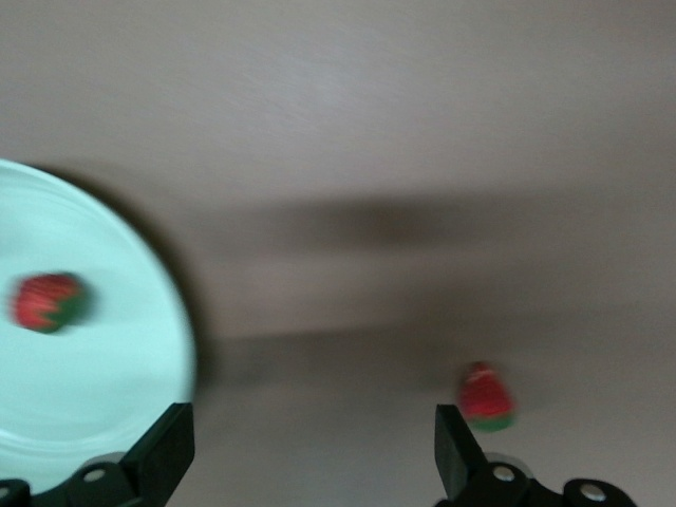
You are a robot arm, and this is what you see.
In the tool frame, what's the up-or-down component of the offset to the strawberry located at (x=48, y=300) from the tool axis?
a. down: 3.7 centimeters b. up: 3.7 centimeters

b

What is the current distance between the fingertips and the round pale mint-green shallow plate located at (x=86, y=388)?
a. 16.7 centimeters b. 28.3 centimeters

a

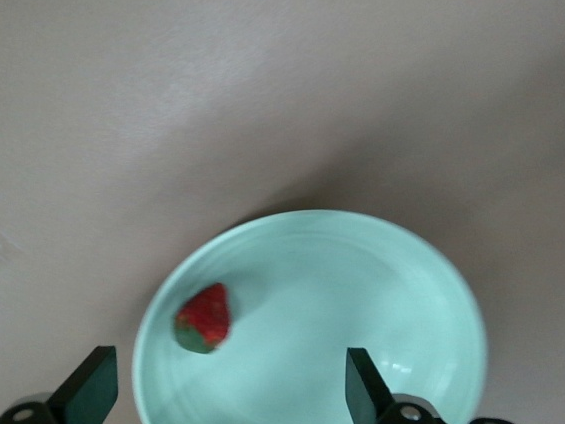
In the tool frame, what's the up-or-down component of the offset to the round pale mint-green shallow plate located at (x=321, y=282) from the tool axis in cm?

up: 1.4 centimeters

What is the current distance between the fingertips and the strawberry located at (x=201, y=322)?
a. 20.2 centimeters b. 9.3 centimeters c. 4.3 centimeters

c

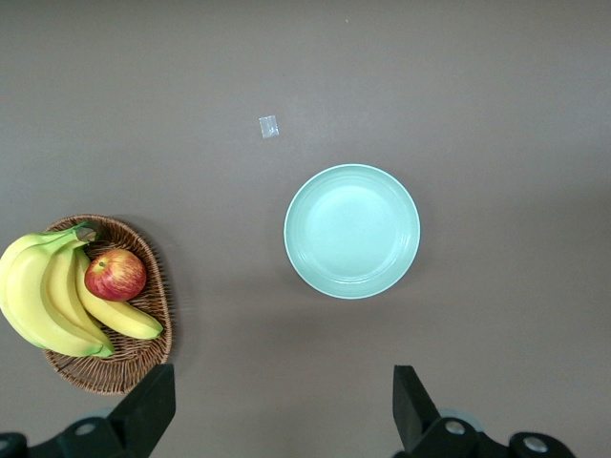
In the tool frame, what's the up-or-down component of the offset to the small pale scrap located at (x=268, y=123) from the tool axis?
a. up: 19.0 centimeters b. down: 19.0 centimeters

a

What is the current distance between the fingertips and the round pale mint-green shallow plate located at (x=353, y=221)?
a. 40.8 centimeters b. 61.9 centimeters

a

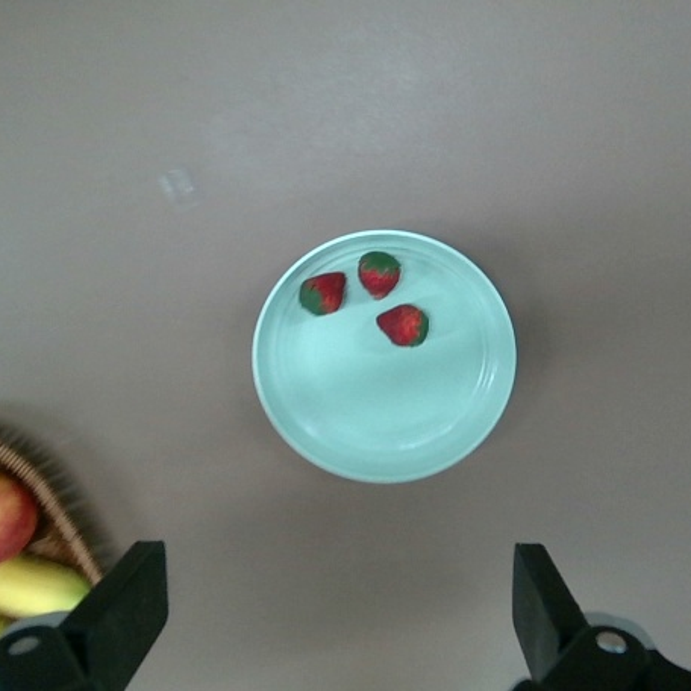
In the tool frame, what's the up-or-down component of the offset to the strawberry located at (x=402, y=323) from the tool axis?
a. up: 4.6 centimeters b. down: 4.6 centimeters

a

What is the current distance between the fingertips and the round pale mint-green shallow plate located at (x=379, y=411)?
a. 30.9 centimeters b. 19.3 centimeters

a

